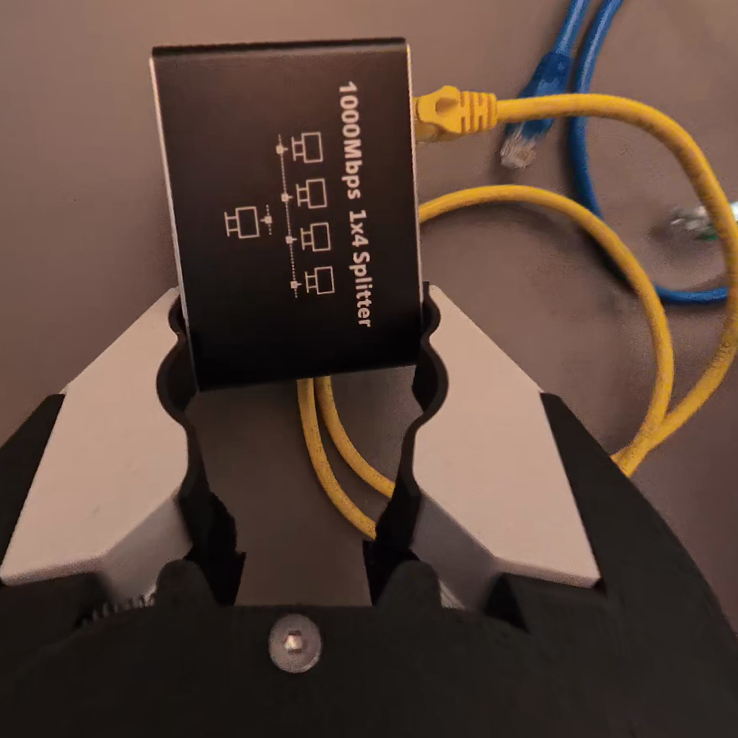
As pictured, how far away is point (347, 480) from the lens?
0.602 feet

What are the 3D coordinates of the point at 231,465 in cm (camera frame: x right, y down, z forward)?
(-5.2, 3.4, 16.5)

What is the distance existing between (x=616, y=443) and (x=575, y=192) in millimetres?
114

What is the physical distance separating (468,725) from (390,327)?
0.279 feet

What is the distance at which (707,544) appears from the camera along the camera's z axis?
10.22 inches

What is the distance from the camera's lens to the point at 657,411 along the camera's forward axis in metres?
0.21

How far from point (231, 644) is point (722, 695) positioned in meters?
0.05

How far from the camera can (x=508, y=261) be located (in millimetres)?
190

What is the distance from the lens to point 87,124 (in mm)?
126

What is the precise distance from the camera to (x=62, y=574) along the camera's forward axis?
0.193ft

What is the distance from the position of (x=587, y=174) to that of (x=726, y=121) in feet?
0.27

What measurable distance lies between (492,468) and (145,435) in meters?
0.06

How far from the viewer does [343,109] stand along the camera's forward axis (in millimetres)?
102

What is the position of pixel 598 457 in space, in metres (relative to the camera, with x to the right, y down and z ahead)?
(0.037, 0.014, 0.084)

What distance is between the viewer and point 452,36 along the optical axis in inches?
6.42

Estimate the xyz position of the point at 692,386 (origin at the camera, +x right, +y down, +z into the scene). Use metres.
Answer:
(0.147, 0.006, 0.237)

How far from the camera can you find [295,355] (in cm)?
11.7
